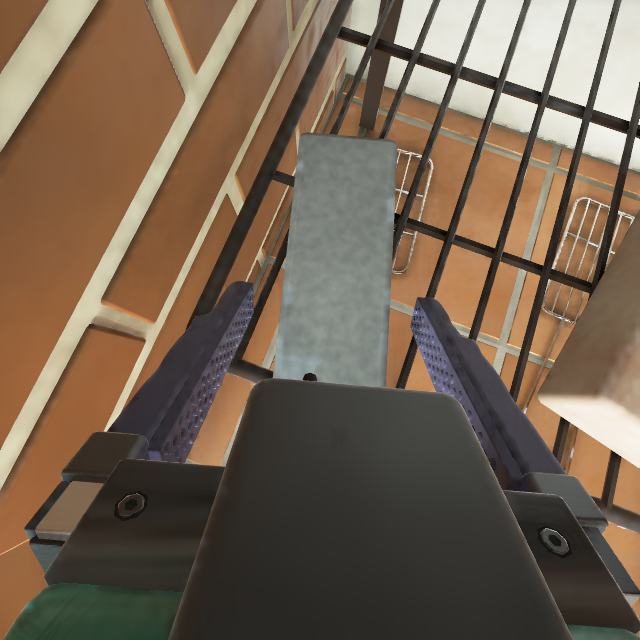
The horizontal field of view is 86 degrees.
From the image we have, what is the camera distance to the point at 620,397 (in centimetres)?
14.2

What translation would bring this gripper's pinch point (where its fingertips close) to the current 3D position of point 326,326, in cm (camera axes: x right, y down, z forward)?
(-0.4, 1.0, -1.7)

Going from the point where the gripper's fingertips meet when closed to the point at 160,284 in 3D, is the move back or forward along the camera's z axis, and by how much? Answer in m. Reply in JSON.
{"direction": "forward", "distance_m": 0.035}

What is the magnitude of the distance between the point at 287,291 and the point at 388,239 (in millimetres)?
53

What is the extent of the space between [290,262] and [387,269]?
4.5 cm

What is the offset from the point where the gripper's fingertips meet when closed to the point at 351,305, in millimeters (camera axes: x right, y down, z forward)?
(7, 1, -15)

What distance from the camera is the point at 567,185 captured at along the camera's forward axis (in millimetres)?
212

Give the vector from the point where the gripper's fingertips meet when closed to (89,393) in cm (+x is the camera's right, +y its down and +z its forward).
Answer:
(-12.6, 4.5, 0.8)

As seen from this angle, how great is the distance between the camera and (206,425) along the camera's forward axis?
1.219ft

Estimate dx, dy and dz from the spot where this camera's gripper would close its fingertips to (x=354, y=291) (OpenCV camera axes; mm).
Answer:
(9, -5, -14)

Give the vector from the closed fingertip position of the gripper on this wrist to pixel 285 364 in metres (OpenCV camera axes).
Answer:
(-0.022, 0.027, -0.021)

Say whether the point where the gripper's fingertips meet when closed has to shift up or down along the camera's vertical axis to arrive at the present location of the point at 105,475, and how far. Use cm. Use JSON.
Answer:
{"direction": "down", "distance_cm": 3.8}

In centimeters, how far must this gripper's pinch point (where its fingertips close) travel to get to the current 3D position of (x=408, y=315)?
25.0

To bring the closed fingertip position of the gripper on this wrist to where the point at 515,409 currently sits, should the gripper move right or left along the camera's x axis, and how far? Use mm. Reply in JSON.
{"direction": "right", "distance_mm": 49}

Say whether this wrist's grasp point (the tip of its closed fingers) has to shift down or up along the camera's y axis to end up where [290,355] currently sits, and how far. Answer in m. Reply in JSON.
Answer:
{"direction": "down", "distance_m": 0.023}

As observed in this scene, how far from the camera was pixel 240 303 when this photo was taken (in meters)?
0.143

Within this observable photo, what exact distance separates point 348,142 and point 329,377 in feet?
0.377

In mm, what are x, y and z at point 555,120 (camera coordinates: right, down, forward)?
(293, -248, 424)

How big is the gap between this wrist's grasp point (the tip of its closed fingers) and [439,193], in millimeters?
335

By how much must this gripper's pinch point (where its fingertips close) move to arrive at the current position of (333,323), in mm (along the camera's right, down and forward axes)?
(-1, 9, -17)
